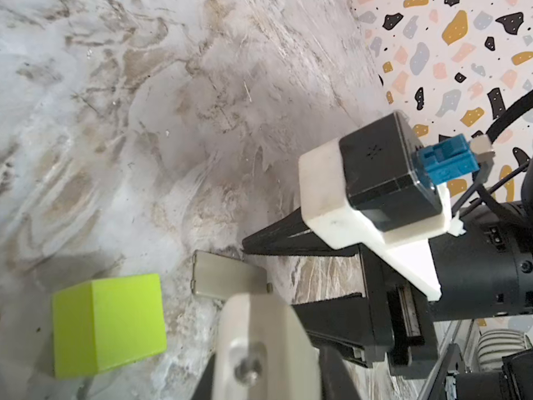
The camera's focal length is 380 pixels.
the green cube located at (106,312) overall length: 4 cm.
